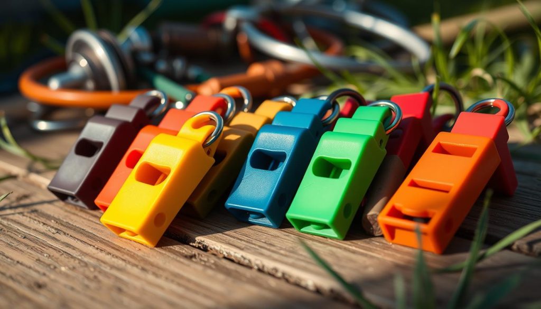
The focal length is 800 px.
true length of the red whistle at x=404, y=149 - 5.5 cm.
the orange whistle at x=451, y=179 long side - 5.5 cm.
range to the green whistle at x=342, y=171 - 25.6 cm.
